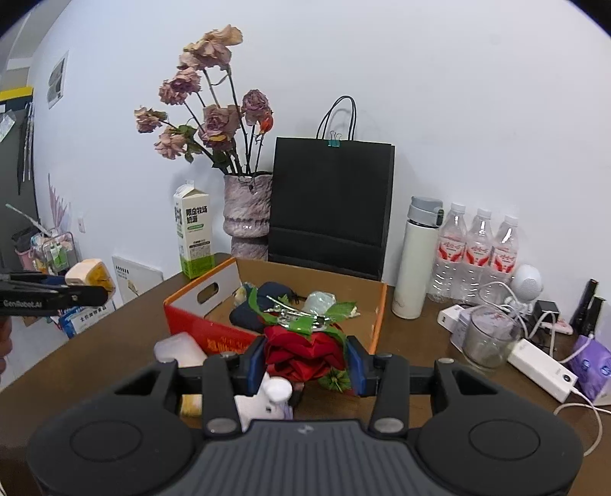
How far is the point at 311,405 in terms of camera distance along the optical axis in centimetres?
34.1

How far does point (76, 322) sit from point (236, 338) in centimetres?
136.8

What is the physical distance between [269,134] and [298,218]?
250mm

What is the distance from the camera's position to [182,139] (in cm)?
52.4

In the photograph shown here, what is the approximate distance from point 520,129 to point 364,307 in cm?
52.0

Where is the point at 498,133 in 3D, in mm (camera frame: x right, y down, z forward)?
(406, -300, 441)

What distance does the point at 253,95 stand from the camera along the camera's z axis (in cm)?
45.9

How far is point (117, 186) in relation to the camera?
3.182ft

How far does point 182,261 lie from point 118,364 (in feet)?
1.119

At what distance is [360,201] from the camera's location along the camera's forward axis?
1.718 feet

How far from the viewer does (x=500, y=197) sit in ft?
1.620

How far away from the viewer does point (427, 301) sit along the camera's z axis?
0.595m

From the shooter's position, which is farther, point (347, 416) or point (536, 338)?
point (536, 338)

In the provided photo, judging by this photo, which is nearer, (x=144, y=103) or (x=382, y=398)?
(x=382, y=398)

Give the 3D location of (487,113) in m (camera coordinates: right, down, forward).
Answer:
(0.381, -0.341, 0.434)

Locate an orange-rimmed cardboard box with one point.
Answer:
(377, 305)

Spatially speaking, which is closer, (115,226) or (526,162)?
(526,162)

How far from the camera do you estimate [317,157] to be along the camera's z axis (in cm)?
53.6

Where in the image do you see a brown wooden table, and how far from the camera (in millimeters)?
(419, 343), 462 millimeters
